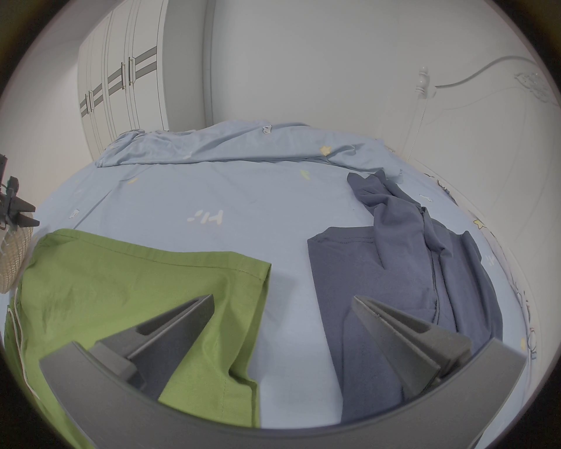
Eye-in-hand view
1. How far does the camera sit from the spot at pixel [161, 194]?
approximately 23.9 cm
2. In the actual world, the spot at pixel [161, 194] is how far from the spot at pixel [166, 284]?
approximately 20.6 cm
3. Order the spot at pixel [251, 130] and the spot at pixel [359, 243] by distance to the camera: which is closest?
the spot at pixel [359, 243]
